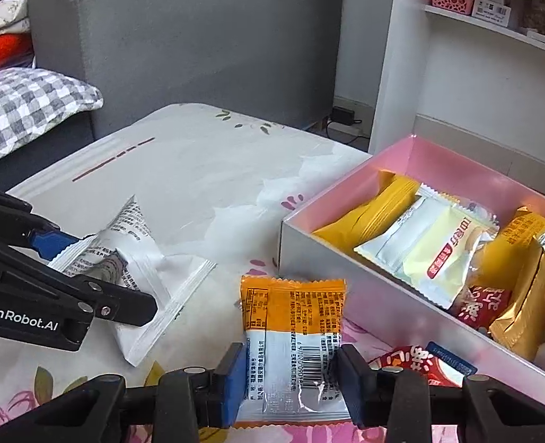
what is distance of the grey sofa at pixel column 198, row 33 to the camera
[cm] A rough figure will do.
About 61 cm
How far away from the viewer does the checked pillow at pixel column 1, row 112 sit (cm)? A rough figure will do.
About 38 cm
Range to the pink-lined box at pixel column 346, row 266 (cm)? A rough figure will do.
About 21 cm
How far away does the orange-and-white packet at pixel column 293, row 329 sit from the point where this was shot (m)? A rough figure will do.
About 0.14 m
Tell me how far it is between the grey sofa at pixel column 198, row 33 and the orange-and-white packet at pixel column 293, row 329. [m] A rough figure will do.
About 0.62 m
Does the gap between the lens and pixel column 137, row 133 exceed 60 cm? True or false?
False
